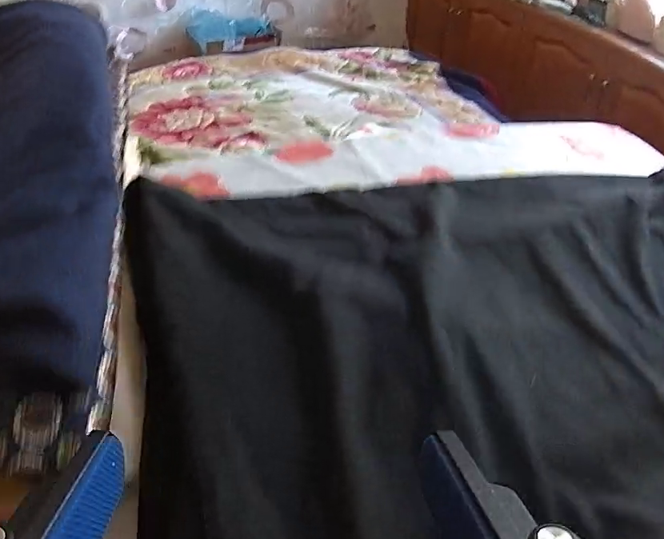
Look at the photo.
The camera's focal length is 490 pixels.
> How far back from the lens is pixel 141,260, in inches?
8.6 inches, roughly.
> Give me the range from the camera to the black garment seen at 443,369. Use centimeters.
It's about 20.1 centimeters away.
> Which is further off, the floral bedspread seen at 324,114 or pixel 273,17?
Pixel 273,17.
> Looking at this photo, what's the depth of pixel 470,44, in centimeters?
Depth: 181.2 centimeters.
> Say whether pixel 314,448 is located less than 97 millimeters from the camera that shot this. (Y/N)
N
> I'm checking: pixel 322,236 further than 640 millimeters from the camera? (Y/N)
N
